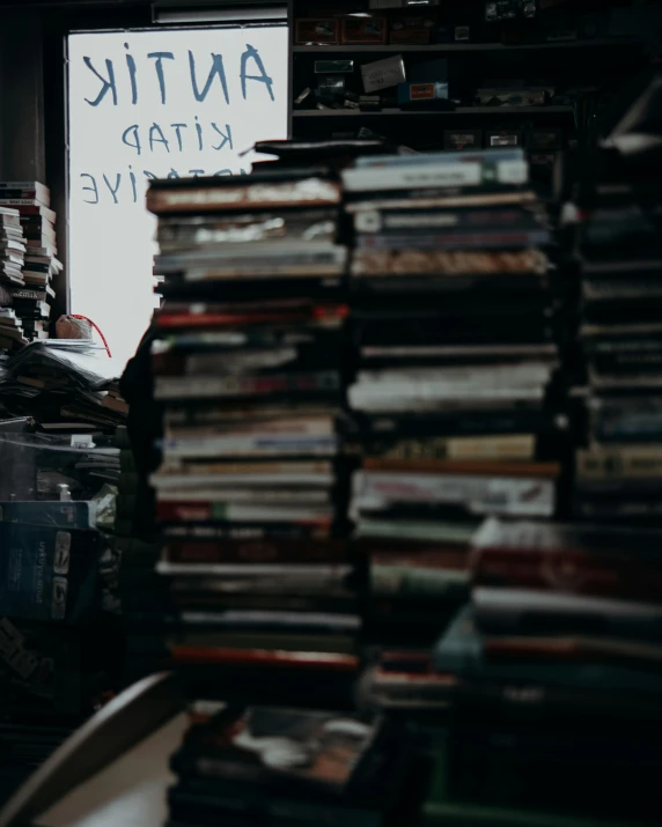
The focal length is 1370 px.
The longest visible dimension of the stack of books near (255, 432) is 0.56 metres.
Of the two, the shelf near (463, 45) and the book spine near (453, 240), the one nearest the camera is the book spine.
The estimated length of the cardboard box near (423, 91) is 0.11 metres.
Measured end to end, the book spine near (453, 240) is approximately 0.21 metres.
From the lens, the cardboard box near (423, 91) is about 3.21 metres away.
